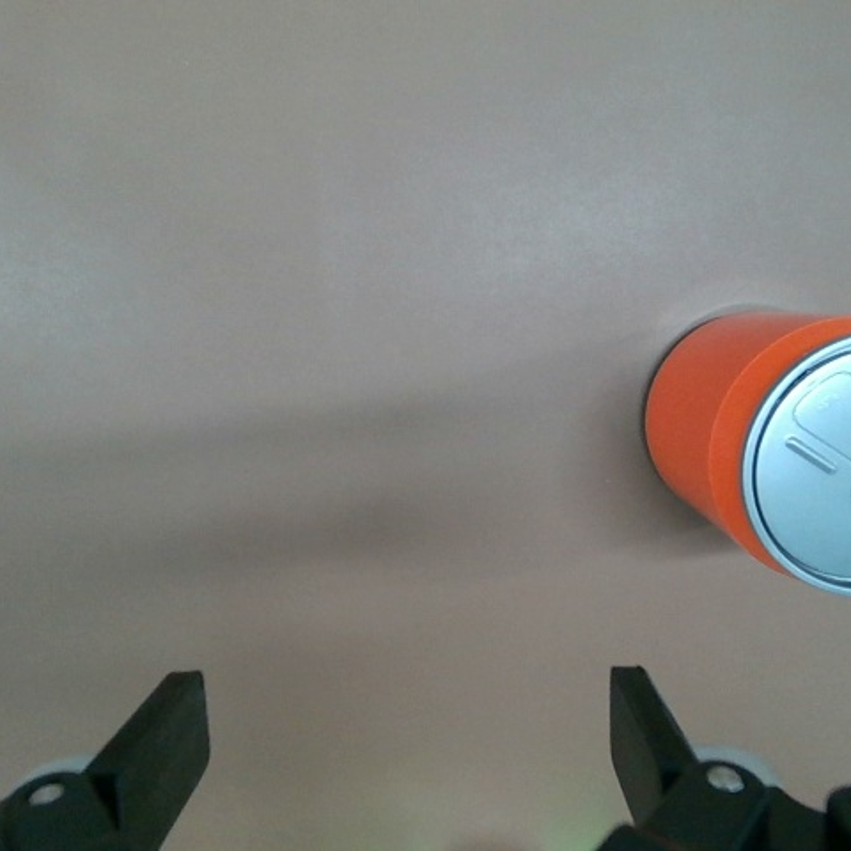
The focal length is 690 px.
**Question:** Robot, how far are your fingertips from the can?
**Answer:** About 349 millimeters.

